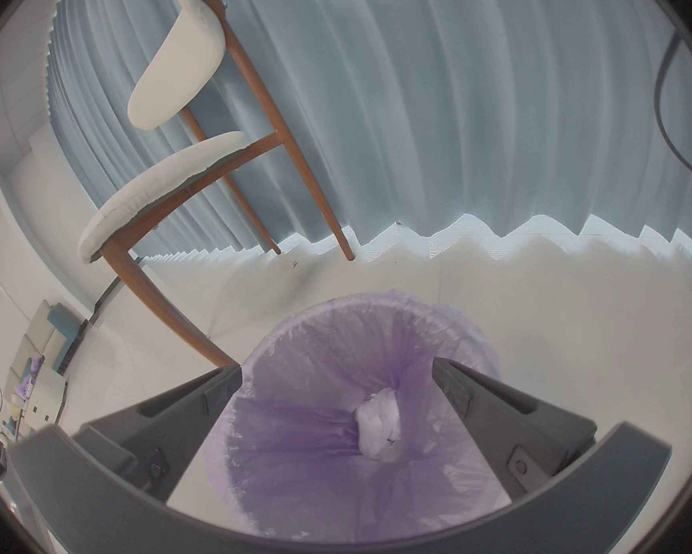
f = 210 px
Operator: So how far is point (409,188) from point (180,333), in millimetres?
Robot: 544
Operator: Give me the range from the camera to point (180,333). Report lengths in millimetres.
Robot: 257
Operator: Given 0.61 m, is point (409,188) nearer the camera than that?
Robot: yes
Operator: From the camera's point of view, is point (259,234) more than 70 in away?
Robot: no
